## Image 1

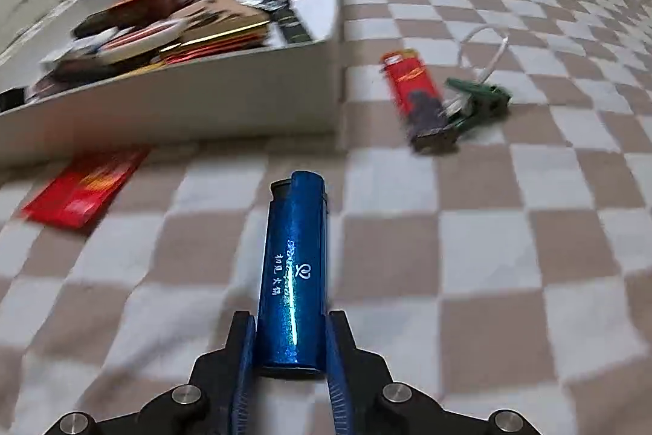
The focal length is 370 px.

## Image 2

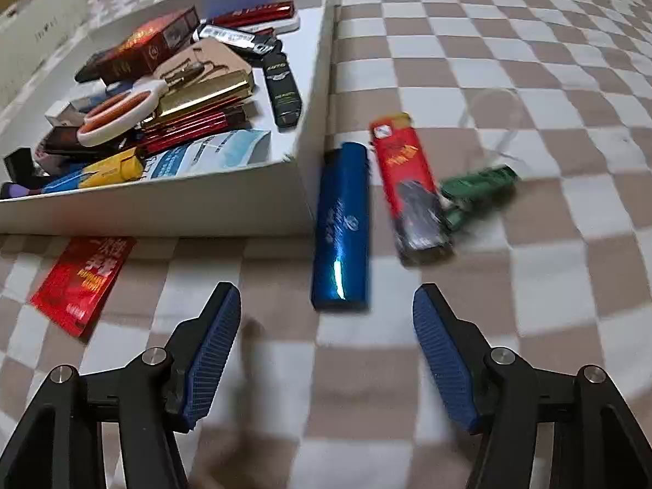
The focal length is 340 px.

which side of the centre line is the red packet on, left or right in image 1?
left
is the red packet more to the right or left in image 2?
left
